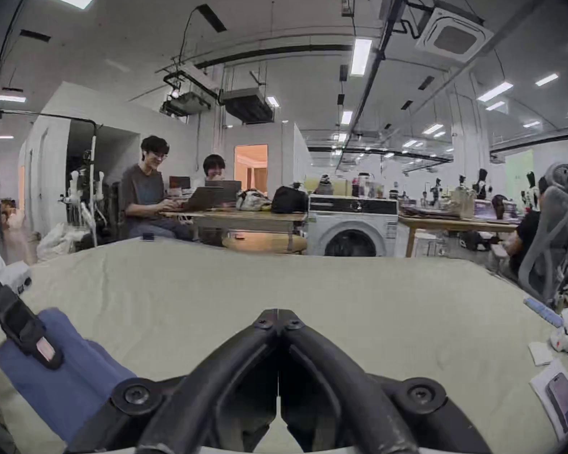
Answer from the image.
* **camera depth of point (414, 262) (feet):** 2.9
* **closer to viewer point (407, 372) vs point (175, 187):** point (407, 372)
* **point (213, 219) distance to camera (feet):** 4.4
